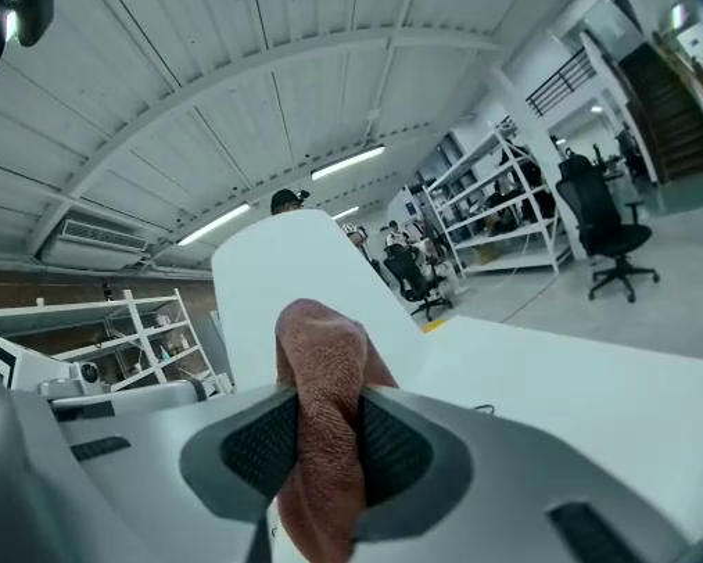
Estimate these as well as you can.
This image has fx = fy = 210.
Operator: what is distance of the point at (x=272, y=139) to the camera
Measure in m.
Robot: I'd say 2.152 metres.
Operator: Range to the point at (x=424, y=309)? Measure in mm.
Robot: Somewhere near 3261 millimetres.
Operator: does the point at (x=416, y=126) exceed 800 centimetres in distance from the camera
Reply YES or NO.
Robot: NO.
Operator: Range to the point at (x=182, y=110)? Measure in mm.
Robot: 1008 millimetres.
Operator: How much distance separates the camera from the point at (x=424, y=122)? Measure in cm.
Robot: I'd say 316.0 centimetres.
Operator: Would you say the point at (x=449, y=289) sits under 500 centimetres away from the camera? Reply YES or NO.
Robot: YES.
